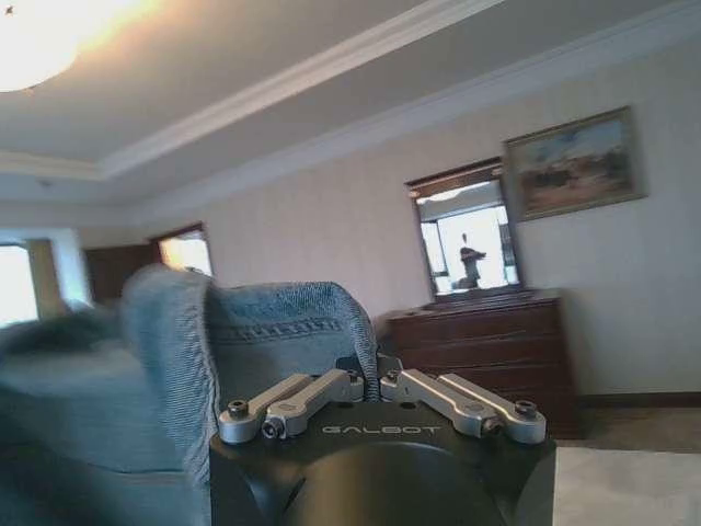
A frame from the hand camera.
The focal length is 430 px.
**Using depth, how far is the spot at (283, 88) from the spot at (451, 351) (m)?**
2.12 meters.

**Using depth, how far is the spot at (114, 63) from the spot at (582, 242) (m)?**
3.15 meters.

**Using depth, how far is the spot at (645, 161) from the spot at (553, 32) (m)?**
1.04 meters.

